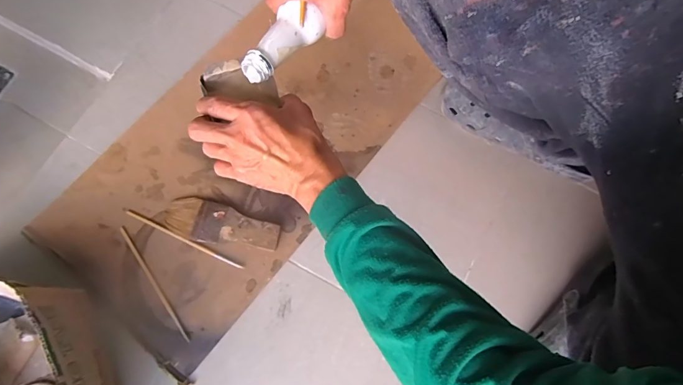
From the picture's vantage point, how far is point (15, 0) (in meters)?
0.598

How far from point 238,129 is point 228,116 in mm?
20

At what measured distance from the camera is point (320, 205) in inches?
13.19

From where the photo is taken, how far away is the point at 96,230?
1.674ft

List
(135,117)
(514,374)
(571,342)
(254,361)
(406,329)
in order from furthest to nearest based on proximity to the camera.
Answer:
1. (135,117)
2. (254,361)
3. (571,342)
4. (406,329)
5. (514,374)

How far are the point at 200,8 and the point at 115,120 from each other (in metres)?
0.223

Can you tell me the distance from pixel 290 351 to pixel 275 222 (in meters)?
0.169

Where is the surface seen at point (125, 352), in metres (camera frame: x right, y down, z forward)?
(-0.274, 0.203, 0.486)

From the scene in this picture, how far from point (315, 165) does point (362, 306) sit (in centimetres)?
13.0

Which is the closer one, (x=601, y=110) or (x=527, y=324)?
(x=601, y=110)

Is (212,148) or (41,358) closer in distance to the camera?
(212,148)

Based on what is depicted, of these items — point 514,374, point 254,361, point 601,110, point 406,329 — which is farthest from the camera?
point 254,361

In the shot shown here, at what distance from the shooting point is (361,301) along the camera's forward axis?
0.970 ft

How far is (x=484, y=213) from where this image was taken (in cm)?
56.0

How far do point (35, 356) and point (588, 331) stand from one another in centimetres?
65.6

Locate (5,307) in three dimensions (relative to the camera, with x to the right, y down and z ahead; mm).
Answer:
(-412, 141, 468)

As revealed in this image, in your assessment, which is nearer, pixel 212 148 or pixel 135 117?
pixel 212 148

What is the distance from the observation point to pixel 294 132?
35.4cm

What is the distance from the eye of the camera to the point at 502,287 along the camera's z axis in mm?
527

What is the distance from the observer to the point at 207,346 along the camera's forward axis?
490 millimetres

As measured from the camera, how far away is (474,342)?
0.746ft

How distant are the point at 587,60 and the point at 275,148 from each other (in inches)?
9.94

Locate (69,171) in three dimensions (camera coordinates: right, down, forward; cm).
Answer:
(-38.6, -3.0, 53.9)
